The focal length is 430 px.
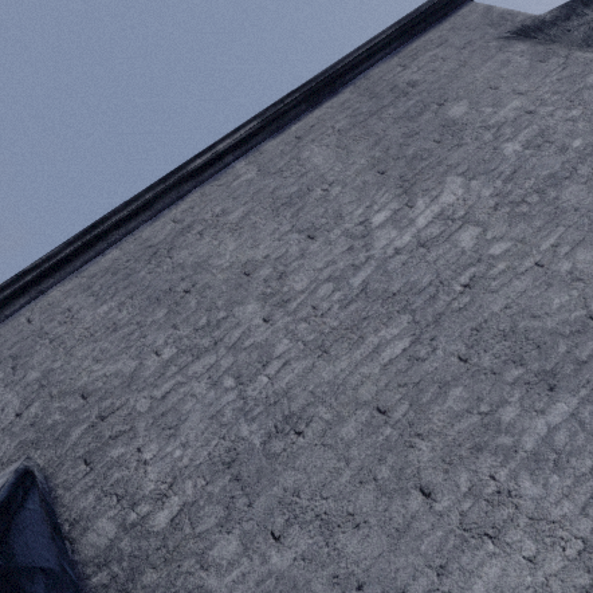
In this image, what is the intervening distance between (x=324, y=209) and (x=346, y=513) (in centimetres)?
248

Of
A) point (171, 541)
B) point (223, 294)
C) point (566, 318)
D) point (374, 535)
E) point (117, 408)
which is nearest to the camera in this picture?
point (374, 535)

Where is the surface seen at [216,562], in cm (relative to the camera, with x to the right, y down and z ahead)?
(-47, 155, 259)

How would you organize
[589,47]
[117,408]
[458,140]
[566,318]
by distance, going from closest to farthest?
[566,318] < [117,408] < [458,140] < [589,47]

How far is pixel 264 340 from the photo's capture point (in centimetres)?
333

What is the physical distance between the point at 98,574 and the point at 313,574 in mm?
1322

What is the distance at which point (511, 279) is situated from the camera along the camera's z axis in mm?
3188

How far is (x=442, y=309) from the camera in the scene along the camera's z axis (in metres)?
3.17

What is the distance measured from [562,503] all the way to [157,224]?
3.90 metres

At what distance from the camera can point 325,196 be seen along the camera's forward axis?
4.05m

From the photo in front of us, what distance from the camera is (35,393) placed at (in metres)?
3.50

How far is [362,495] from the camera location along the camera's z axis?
263cm

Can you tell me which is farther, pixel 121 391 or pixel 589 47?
pixel 589 47

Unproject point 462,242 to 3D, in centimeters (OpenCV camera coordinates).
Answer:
(133, -45, 346)

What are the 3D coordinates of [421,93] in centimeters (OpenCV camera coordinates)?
(137, -223, 461)

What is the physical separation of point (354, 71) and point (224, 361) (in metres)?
3.80

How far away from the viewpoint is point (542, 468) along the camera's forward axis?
2.52 metres

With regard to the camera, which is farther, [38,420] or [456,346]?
[38,420]

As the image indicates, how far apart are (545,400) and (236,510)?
202 cm

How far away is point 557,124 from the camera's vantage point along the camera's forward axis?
395 cm

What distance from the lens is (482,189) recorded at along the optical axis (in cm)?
370

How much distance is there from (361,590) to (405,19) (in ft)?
18.9

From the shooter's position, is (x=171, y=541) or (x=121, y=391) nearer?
(x=171, y=541)
